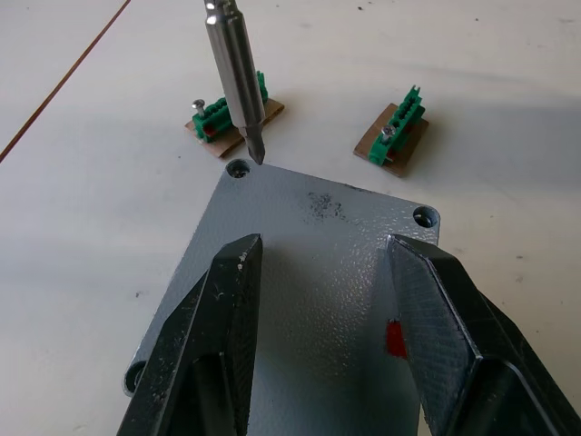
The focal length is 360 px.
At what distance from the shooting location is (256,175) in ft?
0.38

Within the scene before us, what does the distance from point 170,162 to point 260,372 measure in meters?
0.13

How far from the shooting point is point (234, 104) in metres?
0.09

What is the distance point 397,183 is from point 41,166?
18.5cm

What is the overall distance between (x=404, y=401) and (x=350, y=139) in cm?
14.2

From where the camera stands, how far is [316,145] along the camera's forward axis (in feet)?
0.64

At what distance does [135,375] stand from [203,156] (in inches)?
5.10

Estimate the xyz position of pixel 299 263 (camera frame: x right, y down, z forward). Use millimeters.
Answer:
(2, 13, 100)

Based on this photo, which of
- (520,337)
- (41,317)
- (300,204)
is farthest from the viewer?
(41,317)

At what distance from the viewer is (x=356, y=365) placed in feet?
0.29

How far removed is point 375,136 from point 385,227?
101mm

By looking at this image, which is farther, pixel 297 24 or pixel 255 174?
pixel 297 24

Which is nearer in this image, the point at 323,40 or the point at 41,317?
the point at 41,317

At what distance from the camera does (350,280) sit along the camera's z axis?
0.10 meters

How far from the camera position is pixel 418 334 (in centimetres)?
7.5

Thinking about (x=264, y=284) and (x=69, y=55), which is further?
(x=69, y=55)

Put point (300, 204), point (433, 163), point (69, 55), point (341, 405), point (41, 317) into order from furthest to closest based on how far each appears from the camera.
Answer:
point (69, 55) → point (433, 163) → point (41, 317) → point (300, 204) → point (341, 405)

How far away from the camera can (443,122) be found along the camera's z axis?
0.20 m

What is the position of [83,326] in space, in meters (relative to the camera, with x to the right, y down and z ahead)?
(-0.085, 0.045, 0.145)

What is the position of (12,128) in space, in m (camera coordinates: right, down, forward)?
(-0.154, -0.049, 0.195)

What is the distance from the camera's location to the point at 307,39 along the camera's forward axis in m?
0.24

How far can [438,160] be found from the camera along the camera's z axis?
192mm

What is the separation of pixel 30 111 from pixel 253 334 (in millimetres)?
204
